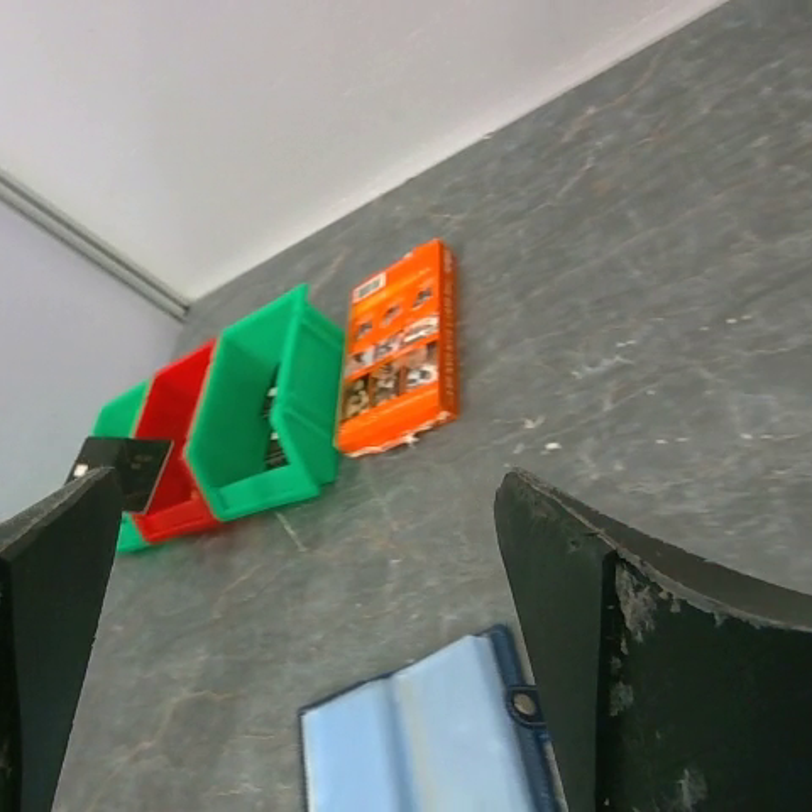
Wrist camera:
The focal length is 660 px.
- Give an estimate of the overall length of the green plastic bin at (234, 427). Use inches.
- 7.3 inches
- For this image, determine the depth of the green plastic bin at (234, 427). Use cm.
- 60.5 centimeters
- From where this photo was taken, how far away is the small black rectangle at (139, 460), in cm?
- 47.8 centimeters
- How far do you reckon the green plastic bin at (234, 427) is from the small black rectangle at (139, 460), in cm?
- 14.0 centimeters
